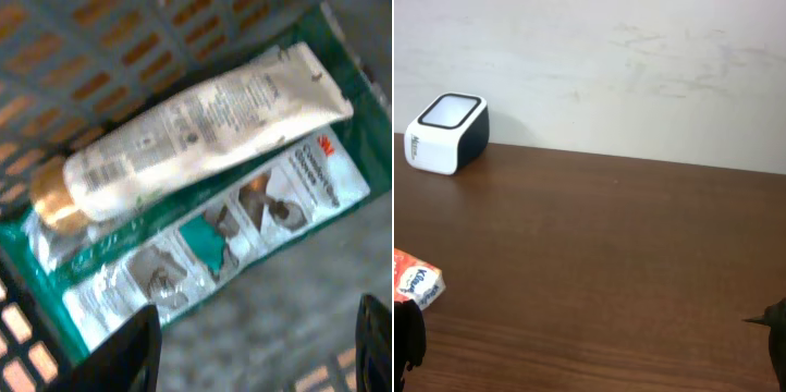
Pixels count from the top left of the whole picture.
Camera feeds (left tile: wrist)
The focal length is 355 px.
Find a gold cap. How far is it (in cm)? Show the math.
Pixel: (57, 197)
Opposite edges: (42, 168), (70, 233)
Apparent span = √((70 - 42)² + (233 - 168)²) = 71 px
Actual span ≈ 4.7 cm
Depth = focal length · actual span / apparent span = 355 · 4.7 / 71 = 23.5 cm
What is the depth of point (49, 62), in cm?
17.0
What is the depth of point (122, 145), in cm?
22.8
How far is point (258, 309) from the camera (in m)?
0.275
